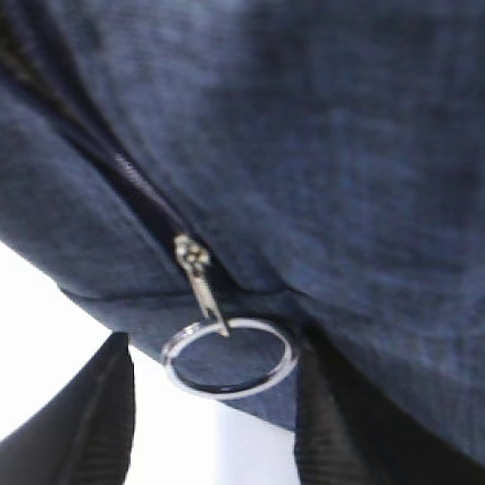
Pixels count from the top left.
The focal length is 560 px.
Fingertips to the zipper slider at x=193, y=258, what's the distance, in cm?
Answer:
3.0 centimeters.
